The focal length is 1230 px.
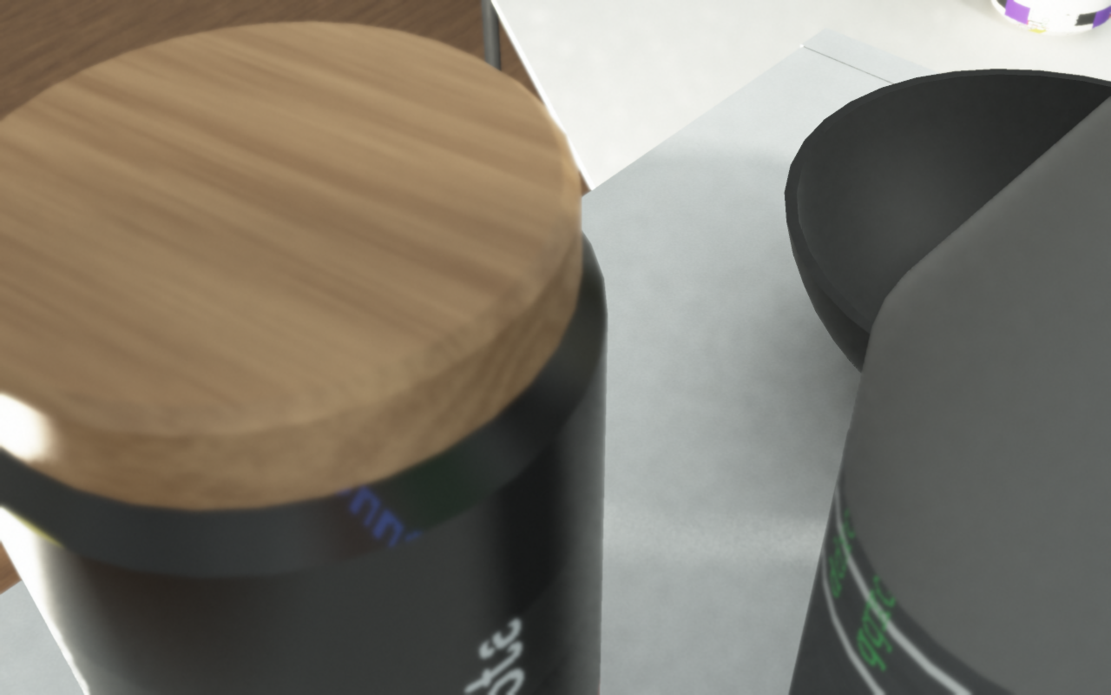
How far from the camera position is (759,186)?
385 millimetres

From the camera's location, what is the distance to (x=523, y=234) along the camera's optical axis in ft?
0.436

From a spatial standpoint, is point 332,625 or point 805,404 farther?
point 805,404

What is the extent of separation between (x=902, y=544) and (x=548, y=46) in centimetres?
59.9

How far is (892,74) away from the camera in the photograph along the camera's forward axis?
1.408 ft

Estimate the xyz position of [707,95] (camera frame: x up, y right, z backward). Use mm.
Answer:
(136, 82, -663)

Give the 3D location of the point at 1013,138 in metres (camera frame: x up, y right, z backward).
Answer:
(0.059, 0.129, -0.348)

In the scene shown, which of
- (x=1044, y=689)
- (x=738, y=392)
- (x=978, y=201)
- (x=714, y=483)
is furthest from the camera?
(x=978, y=201)

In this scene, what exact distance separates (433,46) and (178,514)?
7.0cm

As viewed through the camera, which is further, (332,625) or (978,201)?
(978,201)

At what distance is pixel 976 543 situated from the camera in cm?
12.4

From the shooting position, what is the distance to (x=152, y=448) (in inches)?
4.61

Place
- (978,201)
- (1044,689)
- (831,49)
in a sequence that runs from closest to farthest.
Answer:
(1044,689)
(978,201)
(831,49)

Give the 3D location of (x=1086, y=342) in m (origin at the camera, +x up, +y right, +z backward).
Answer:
(0.000, 0.050, -0.115)

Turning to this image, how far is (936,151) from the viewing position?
347 millimetres

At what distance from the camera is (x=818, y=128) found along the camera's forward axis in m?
0.323

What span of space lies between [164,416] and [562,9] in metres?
0.652

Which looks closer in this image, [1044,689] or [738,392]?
[1044,689]

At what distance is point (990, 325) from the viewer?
12.4 cm

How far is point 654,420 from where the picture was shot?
31.5 cm

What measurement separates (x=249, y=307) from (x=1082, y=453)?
8.3 centimetres

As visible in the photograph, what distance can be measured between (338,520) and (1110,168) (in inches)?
3.25

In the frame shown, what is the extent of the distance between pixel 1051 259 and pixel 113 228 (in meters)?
0.098
